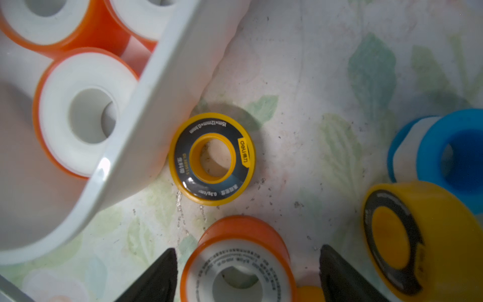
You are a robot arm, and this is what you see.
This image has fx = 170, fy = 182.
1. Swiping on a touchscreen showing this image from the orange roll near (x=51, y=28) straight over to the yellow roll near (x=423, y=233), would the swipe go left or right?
right
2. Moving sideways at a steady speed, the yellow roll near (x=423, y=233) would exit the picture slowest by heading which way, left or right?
left
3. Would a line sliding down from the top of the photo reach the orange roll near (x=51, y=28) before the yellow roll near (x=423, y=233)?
yes
